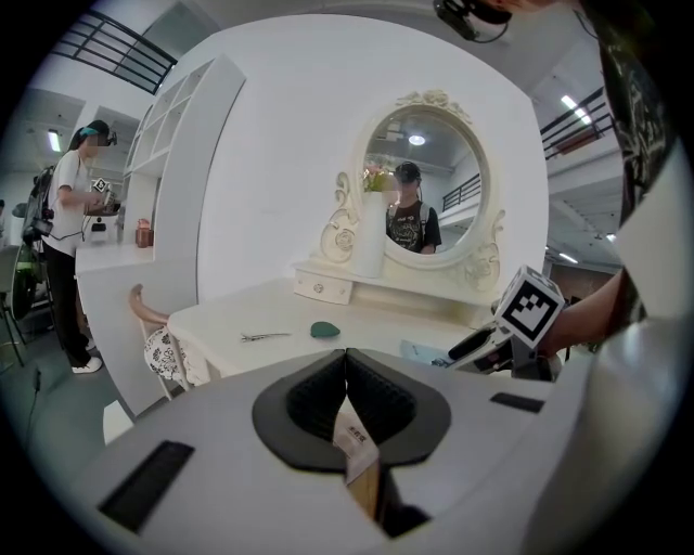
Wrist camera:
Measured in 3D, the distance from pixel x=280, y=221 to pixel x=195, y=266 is 60 cm.
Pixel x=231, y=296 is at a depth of 36 cm.
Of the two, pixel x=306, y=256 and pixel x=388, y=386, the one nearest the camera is pixel x=388, y=386.
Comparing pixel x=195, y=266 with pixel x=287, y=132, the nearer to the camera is pixel x=287, y=132.
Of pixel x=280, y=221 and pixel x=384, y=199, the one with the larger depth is pixel x=280, y=221.
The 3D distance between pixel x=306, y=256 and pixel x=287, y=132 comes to 54 cm.
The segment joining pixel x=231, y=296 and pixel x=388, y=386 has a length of 42 cm.
